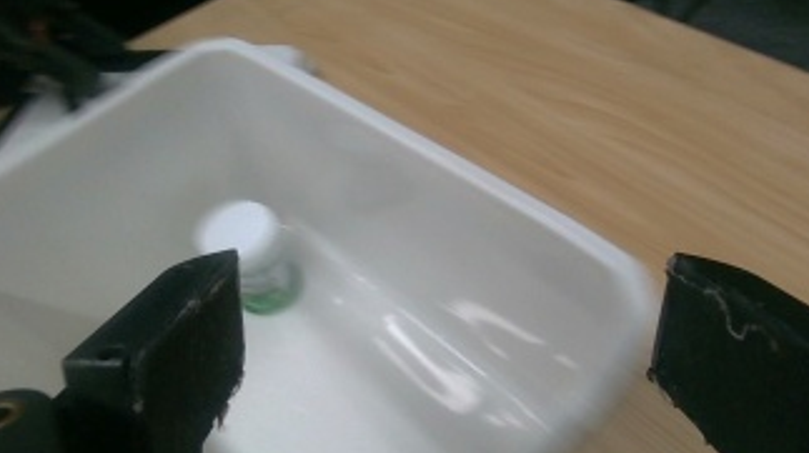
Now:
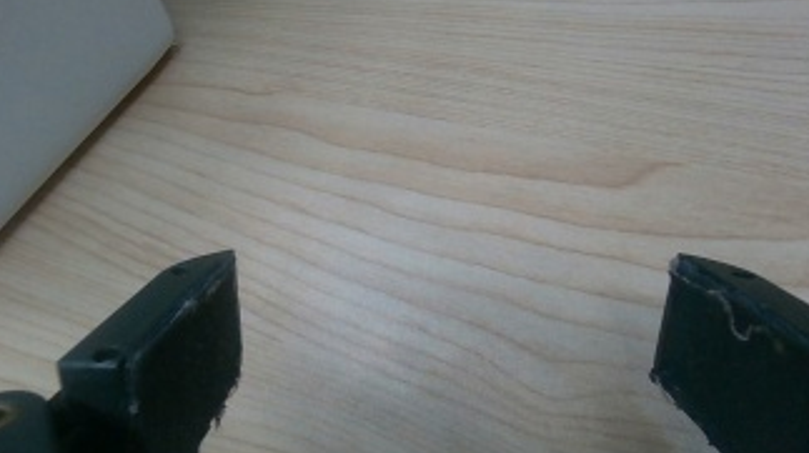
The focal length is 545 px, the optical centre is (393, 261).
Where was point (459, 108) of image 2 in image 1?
out of view
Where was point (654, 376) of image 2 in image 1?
on the gripper
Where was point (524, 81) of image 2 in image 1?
out of view
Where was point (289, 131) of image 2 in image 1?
out of view
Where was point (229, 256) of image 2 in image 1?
on the gripper
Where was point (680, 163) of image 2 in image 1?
out of view
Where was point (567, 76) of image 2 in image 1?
out of view
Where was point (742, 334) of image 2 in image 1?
on the gripper
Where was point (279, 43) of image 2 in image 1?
out of view
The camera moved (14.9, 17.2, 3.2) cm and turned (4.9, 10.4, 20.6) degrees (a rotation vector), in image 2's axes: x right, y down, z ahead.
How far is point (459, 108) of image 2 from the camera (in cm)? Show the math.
Match in image 1: out of view, so can't triangulate
Depth by eye ≈ 17.5 cm
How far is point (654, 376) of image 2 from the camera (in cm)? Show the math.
Match in image 1: it moves with the camera, so can't triangulate
Depth by eye ≈ 11.2 cm
